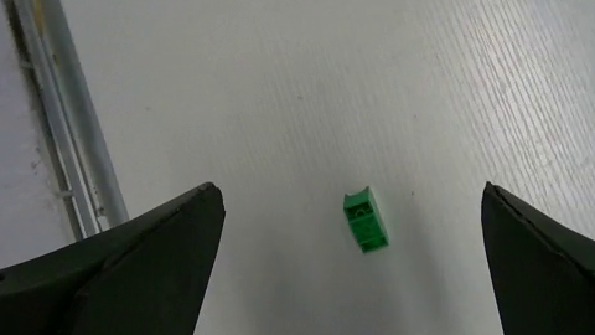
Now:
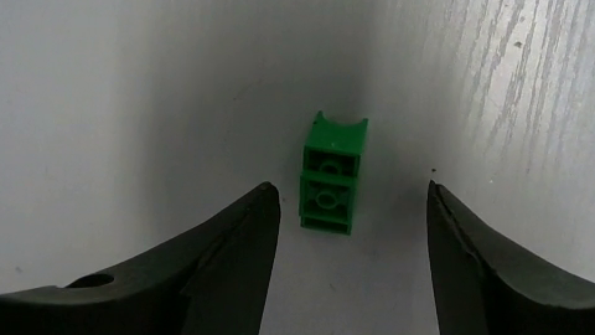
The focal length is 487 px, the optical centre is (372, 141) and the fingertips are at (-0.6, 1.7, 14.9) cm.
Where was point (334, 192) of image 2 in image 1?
[367, 224]
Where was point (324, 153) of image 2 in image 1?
[353, 207]
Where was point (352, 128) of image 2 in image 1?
[362, 192]
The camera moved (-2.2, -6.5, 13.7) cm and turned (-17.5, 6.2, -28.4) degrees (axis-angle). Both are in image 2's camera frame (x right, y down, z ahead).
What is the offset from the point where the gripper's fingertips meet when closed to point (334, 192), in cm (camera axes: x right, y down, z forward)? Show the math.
Same point in image 1: (367, 224)
Lens distortion: small
Without the rotation = (367, 224) rotated by (17.5, -6.2, 28.4) degrees = (313, 54)
Parallax in y = 54 - 192 = -138 px
Pixels from centre = 54 - 141 = -87 px
Depth = (focal length * move down - pixels from centre * move ahead) / parallax = (487 * (-6.5) - (-87) * 13.7) / (-138) = (-3165.5 - (-1191.9)) / (-138) = -1973.6 / (-138) = 14.3 cm
Right of the camera = (x - centre x) * depth / focal length = (334 - 372) * 14.3 / 487 = -1.1 cm
Down from the camera = (y - centre y) * depth / focal length = (192 - 141) * 14.3 / 487 = 1.5 cm
Offset = (right, down, depth) - fingertips = (-1.1, 1.5, 14.3) - (-0.6, 1.7, 14.9) = (-0.5, -0.2, -0.6) cm
Between the fingers? yes
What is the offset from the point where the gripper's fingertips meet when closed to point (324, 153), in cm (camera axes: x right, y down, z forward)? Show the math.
Same point in image 1: (353, 207)
Lens distortion: small
Without the rotation = (353, 207) rotated by (17.5, -6.2, 28.4) degrees = (308, 32)
Parallax in y = 32 - 153 = -121 px
Pixels from centre = 32 - 141 = -109 px
Depth = (focal length * move down - pixels from centre * move ahead) / parallax = (487 * (-6.5) - (-109) * 13.7) / (-121) = (-3165.5 - (-1493.3)) / (-121) = -1672.2 / (-121) = 13.8 cm
Right of the camera = (x - centre x) * depth / focal length = (324 - 372) * 13.8 / 487 = -1.4 cm
Down from the camera = (y - centre y) * depth / focal length = (153 - 141) * 13.8 / 487 = 0.3 cm
Offset = (right, down, depth) - fingertips = (-1.4, 0.3, 13.8) - (-0.6, 1.7, 14.9) = (-0.8, -1.4, -1.1) cm
Between the fingers? maybe
